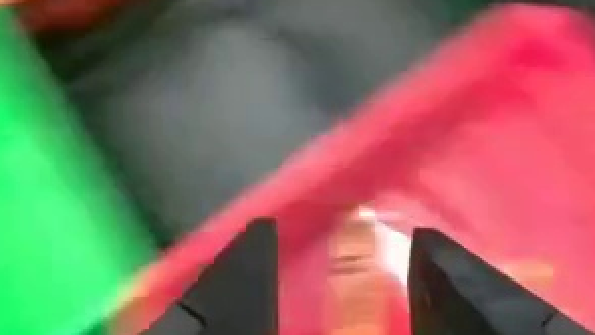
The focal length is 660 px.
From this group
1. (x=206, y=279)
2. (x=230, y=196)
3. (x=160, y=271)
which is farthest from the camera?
(x=230, y=196)

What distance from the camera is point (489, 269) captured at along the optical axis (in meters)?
0.09

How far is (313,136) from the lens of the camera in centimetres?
24.3

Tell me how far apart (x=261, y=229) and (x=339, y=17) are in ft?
0.55

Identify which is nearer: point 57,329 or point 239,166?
point 57,329

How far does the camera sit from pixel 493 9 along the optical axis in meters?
0.24

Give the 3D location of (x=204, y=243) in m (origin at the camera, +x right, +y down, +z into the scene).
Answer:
(-0.026, 0.021, 0.186)

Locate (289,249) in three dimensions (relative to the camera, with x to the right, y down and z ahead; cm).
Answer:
(-0.3, 2.5, 19.9)

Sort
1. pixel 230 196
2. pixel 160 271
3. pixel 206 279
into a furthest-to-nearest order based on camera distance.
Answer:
pixel 230 196 → pixel 160 271 → pixel 206 279

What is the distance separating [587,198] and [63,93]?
0.19m

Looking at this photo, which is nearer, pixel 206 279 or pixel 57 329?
pixel 206 279

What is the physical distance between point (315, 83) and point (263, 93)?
0.02 metres

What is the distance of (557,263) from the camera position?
213 millimetres

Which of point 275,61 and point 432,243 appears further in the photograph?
point 275,61

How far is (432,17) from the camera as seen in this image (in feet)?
0.83

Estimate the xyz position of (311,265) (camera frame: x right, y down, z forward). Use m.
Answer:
(0.004, 0.031, 0.210)

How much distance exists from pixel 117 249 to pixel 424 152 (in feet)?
0.32

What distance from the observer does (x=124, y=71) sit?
25.6 centimetres

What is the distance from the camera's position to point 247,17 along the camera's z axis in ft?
0.86

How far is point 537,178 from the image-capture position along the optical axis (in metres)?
0.22

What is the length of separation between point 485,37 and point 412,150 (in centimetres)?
3.9

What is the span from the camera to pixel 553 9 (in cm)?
19.4

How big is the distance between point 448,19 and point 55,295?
17.2 centimetres
